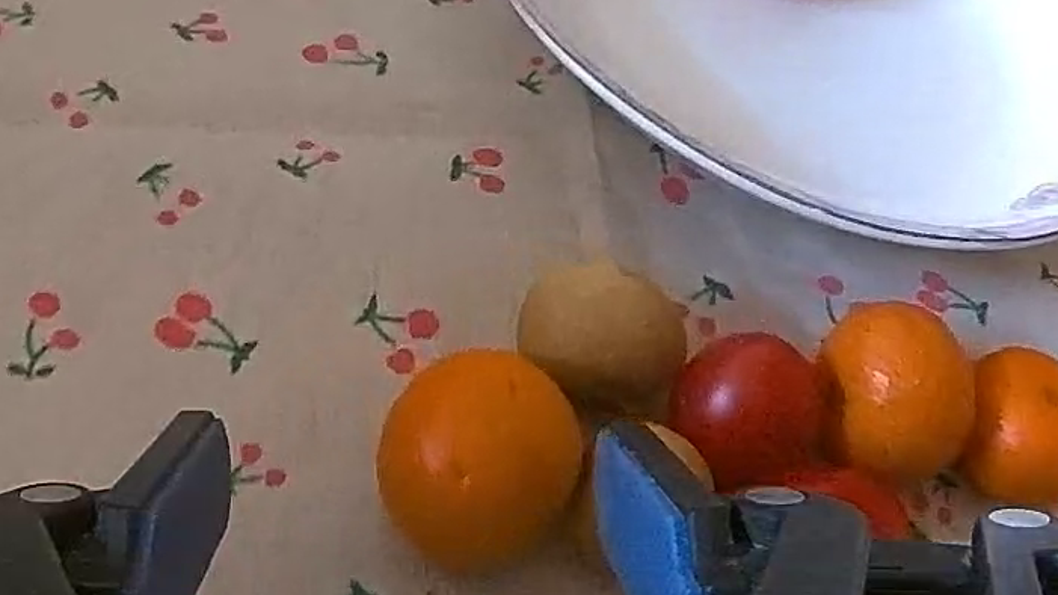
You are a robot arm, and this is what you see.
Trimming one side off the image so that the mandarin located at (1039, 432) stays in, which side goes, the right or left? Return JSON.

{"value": "left"}

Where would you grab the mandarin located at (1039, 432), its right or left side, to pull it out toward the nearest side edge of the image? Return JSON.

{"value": "right"}

